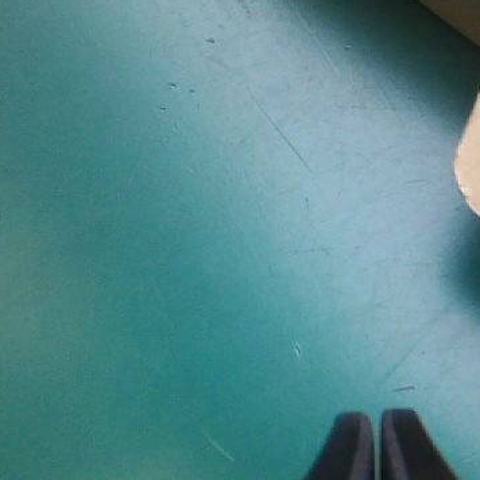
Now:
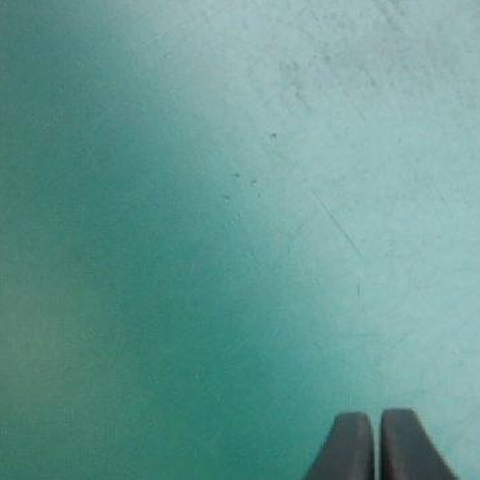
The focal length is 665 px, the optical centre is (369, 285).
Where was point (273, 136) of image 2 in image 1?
[210, 41]
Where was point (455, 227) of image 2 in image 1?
[406, 136]
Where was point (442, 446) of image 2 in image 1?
[396, 360]
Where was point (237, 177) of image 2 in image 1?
[174, 86]
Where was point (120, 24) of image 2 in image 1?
out of view
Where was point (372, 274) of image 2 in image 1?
[321, 187]
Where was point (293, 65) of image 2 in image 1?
out of view
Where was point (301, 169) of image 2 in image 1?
[242, 76]
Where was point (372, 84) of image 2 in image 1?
out of view
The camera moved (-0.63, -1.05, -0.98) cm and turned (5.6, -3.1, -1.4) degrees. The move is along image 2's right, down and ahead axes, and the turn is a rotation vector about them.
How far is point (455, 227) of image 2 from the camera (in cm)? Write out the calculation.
In image 1: (406, 136)
Lens distortion: small
Without the rotation = (406, 136) rotated by (-5.6, 3.1, 1.4) degrees = (444, 204)
Disparity in y = 204 - 227 = -23 px
Pixels from centre = 204 - 285 = -81 px
Depth = (focal length × move down - pixels from centre × move ahead) / disparity = (665 × (-1.05) - (-81) × (-0.98)) / (-23) = (-698.25 - 79.38) / (-23) = -777.63 / (-23) = 33.8 cm
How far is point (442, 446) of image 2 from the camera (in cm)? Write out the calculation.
In image 1: (396, 360)
Lens distortion: small
Without the rotation = (396, 360) rotated by (-5.6, 3.1, 1.4) degrees = (430, 428)
Disparity in y = 428 - 446 = -18 px
Pixels from centre = 428 - 285 = 143 px
Depth = (focal length × move down - pixels from centre × move ahead) / disparity = (665 × (-1.05) - 143 × (-0.98)) / (-18) = (-698.25 - (-140.14)) / (-18) = -558.11 / (-18) = 31.0 cm
